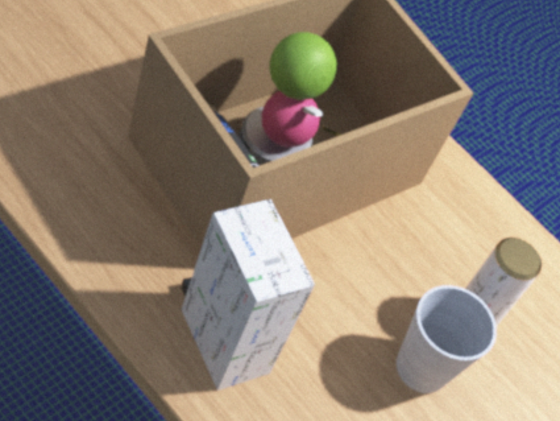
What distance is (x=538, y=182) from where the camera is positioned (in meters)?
2.38

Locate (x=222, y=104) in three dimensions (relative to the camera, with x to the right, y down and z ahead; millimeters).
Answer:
(-70, -127, 1272)

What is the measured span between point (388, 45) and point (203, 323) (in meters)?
0.41

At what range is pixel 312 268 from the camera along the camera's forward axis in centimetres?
118.5

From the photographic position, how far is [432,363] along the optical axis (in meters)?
1.06

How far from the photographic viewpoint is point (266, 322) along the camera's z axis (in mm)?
979

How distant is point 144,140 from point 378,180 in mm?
270

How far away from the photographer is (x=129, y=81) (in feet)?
4.20

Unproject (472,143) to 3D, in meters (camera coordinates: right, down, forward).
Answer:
(0.441, -0.154, 2.406)

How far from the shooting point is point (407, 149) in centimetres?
118.7

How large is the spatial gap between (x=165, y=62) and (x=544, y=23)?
1.86 metres

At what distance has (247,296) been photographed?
94.6 cm

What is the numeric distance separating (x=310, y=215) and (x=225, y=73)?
19.5 centimetres

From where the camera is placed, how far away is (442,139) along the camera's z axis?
122.0cm

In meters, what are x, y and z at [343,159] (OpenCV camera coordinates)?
(0.066, -0.054, 1.106)

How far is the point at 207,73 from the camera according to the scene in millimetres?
1199
